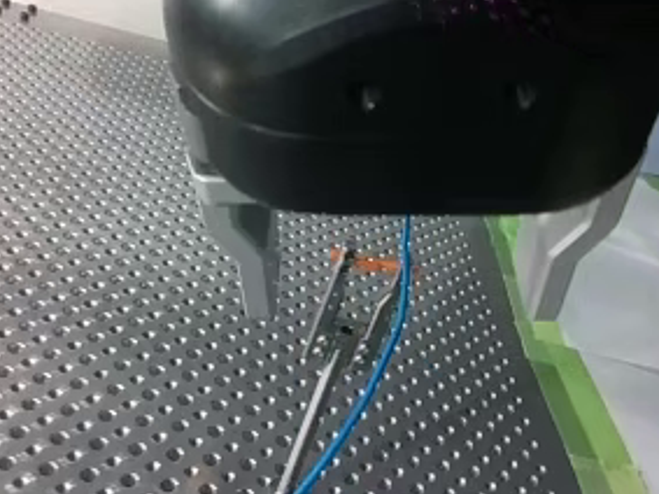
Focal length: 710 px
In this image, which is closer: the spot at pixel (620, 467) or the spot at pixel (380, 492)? The spot at pixel (380, 492).
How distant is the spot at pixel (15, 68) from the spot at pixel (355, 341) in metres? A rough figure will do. Roughly 0.55 metres.
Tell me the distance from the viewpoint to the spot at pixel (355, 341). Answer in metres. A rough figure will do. Roughly 0.31 metres.
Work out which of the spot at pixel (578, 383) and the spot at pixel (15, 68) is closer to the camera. The spot at pixel (578, 383).
